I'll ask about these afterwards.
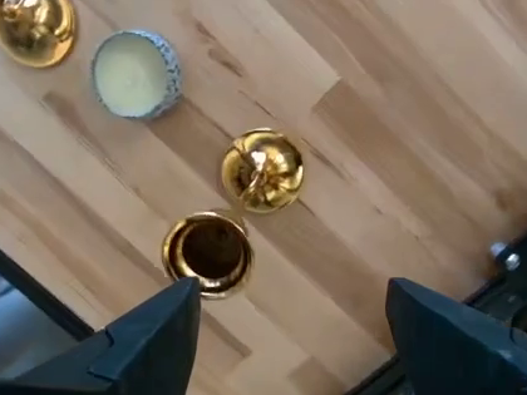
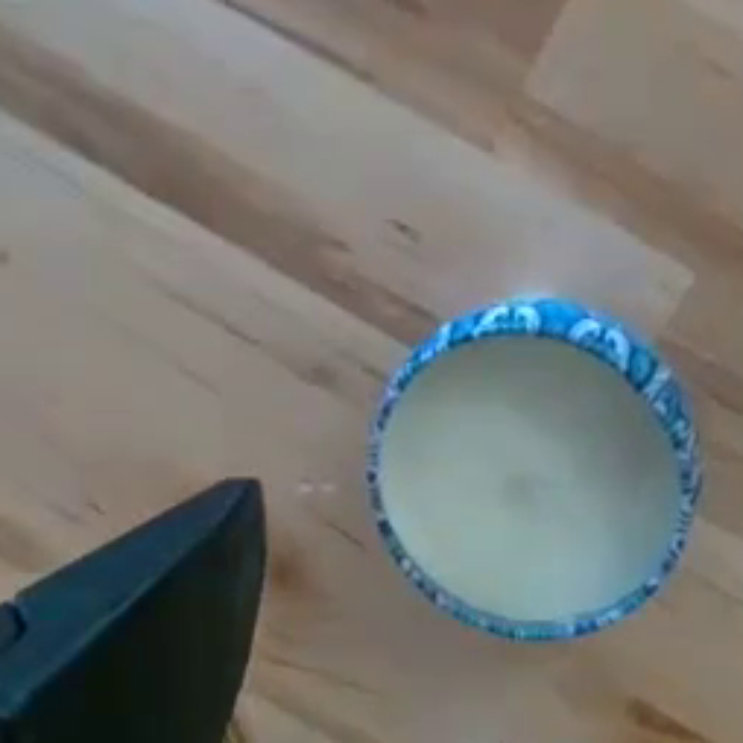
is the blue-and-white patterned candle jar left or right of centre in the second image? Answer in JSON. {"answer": "right"}
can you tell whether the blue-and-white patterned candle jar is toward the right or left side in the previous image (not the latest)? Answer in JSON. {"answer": "left"}
